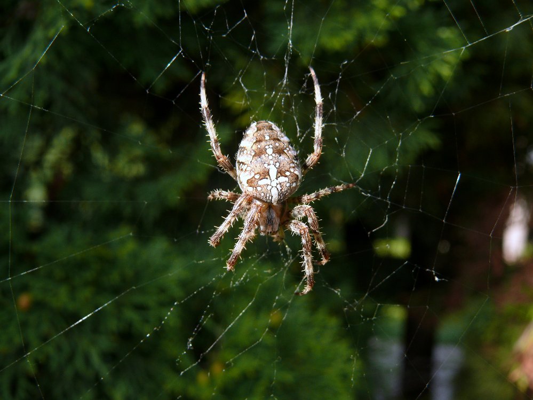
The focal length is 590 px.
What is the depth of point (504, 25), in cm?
10.3
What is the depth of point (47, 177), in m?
0.10
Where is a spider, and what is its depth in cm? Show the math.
Position in the image: (270, 185)
Edges: (205, 73), (301, 294)
Span in pixels = √((301 - 205)² + (294 - 73)²) = 241 px
True span ≈ 3.8 cm
Distance = focal length · true span / span in pixels = 590 · 3.8 / 241 = 9.3 cm
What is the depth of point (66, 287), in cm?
8.4
